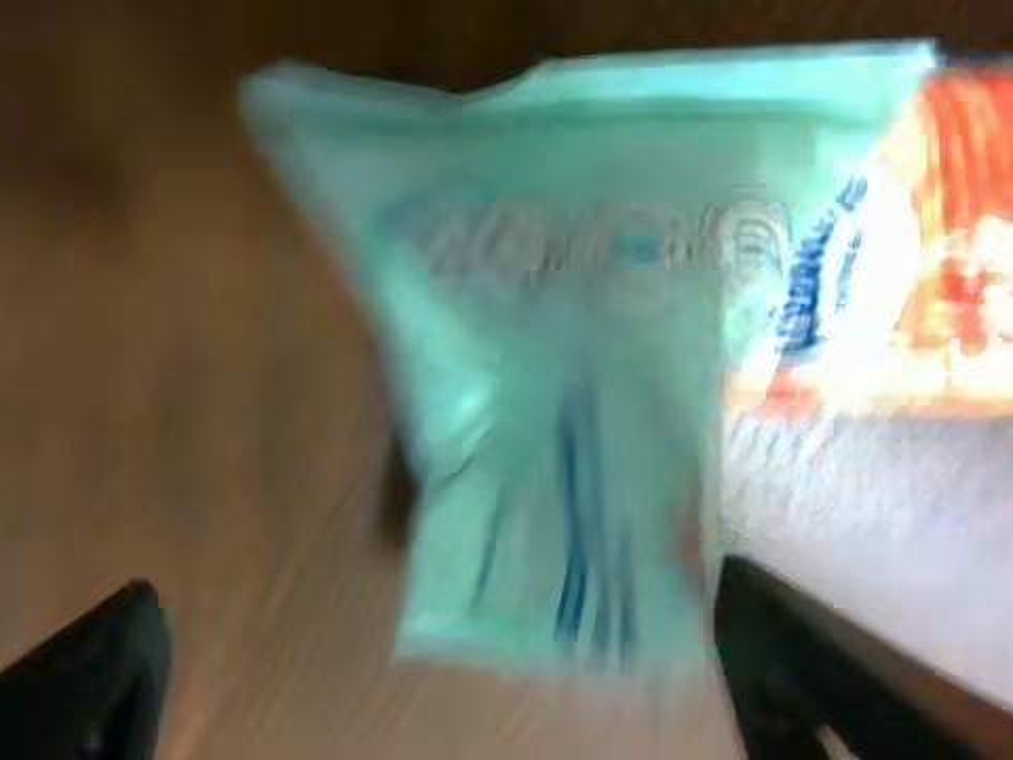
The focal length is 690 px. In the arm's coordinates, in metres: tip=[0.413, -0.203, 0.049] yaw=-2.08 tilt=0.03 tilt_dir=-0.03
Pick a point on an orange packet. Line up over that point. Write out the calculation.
Orange packet: at (999, 252)
Going straight down, the gripper lands at: (427, 429)
Gap right in the image ≈ 0.087 m
Gap up in the image ≈ 0.047 m
Image right, in the arm's axes = (cos(yaw), sin(yaw)) = (cos(-2.08), sin(-2.08)) = (-0.487, -0.873)
Image up, in the arm's axes = (-sin(yaw), cos(yaw)) = (0.873, -0.487)
Move = gap right × image right + gap up × image up = 0.087 × (-0.487, -0.873) + 0.047 × (0.873, -0.487) = (-0.001, -0.099) m
Target = tip + move = (0.413, -0.203) + (-0.001, -0.099) = (0.412, -0.302) m
Length of the move = √((-0.001)² + (-0.099)²) = 0.099 m
Already lined up (within 0.02 m)? 0.099 ≥ 0.02, so no
